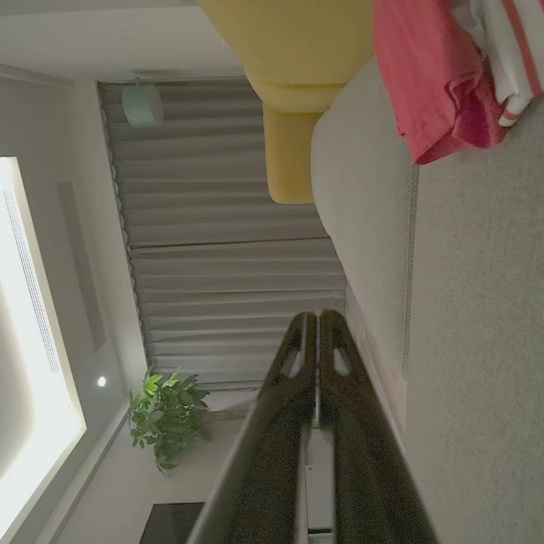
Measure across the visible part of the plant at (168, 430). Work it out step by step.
Physical span ≈ 71.8 cm
Endpoints: (166, 380), (171, 467)
Span in pixels = √((171 - 166)² + (467 - 380)²) = 87 px
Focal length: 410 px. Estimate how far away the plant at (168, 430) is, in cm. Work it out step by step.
Distance = focal length · physical span / span in pixels = 410 · 71.8 / 87 = 338.4 cm
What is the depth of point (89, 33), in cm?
185.9
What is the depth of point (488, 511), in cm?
23.8
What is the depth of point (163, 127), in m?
3.44
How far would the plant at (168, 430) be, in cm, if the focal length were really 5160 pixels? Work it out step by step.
Distance = focal length · physical span / span in pixels = 5160 · 71.8 / 87 = 4258.5 cm
